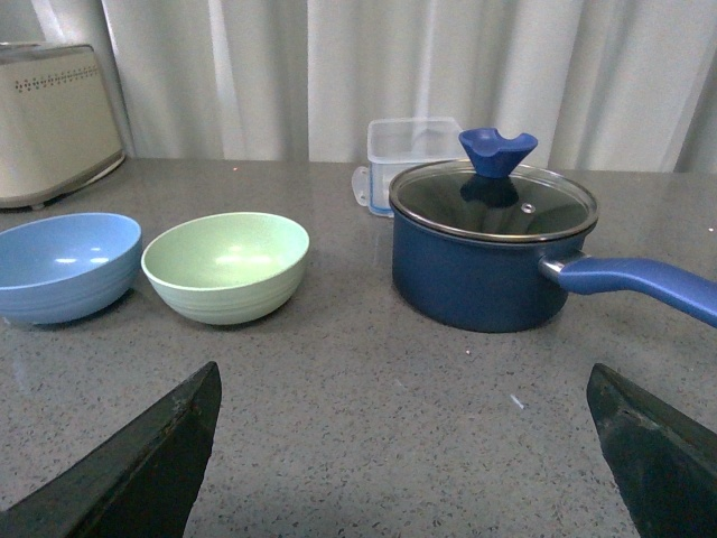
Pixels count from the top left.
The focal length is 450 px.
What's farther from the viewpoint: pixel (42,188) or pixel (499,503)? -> Pixel (42,188)
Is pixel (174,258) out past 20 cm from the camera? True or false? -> True
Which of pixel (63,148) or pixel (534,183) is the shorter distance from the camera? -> Pixel (534,183)
